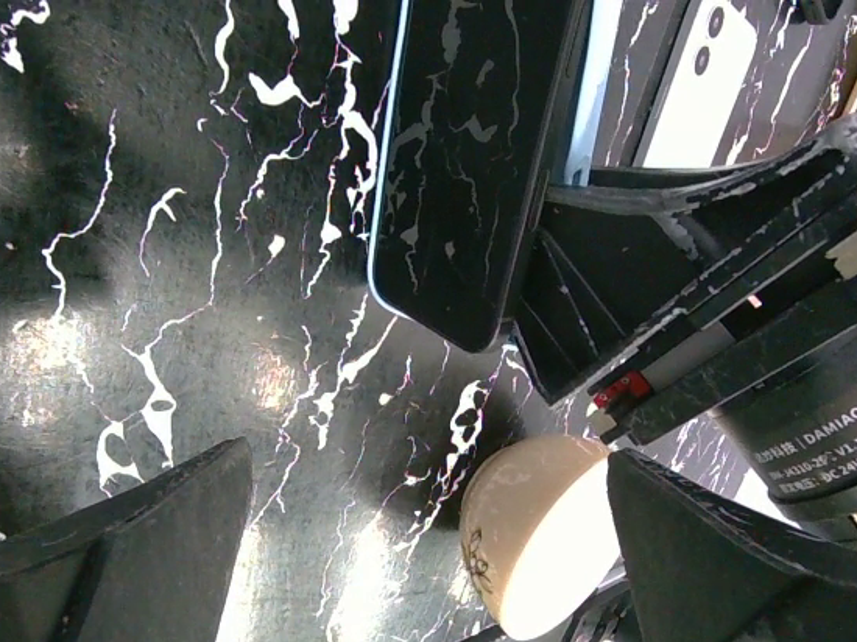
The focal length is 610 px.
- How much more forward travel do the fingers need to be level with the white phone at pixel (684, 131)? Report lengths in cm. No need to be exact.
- 23 cm
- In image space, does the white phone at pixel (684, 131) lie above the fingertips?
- yes
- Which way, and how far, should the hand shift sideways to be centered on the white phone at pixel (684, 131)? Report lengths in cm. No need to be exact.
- 13 cm right
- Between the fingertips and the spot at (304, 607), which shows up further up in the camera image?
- the fingertips
